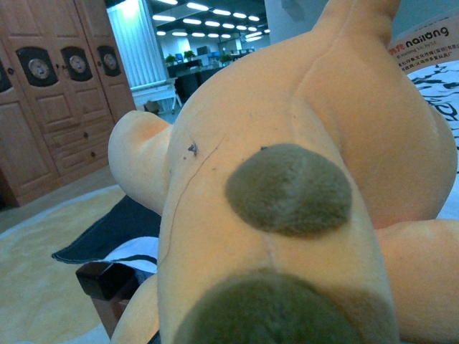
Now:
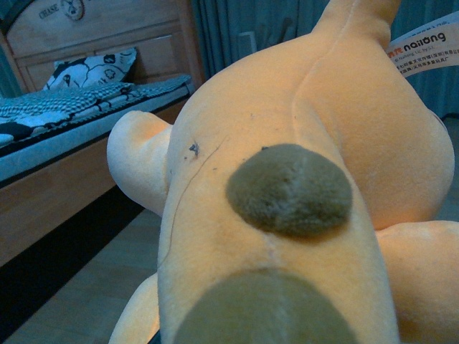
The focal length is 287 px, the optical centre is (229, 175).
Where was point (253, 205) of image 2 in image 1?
moved
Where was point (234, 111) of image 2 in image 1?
moved
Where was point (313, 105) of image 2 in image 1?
moved
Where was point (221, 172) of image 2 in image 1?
moved
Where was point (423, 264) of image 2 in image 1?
moved
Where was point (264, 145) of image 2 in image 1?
moved
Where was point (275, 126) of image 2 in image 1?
moved
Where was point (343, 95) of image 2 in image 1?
moved
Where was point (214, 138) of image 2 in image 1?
moved
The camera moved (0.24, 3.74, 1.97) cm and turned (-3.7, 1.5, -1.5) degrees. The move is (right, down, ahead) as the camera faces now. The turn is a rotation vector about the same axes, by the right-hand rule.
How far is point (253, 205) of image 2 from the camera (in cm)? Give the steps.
Same point in image 1: it moved, so can't triangulate
Depth ≈ 5.9 cm
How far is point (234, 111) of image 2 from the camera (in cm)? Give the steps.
Same point in image 1: it moved, so can't triangulate
Depth ≈ 8.0 cm
